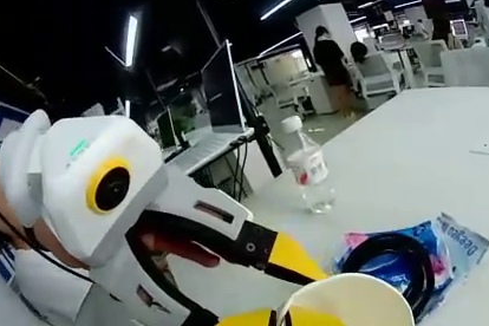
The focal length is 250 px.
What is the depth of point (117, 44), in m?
2.70
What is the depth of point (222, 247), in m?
0.15
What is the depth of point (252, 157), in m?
2.03
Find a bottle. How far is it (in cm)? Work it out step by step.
Pixel: (306, 164)
Edges: (291, 117), (323, 211)
Apparent span = sqrt((323 - 291)^2 + (211 - 117)^2) = 99 px
Real span ≈ 17.2 cm
Depth = focal length * real span / apparent span = 250 * 17.2 / 99 = 43.4 cm
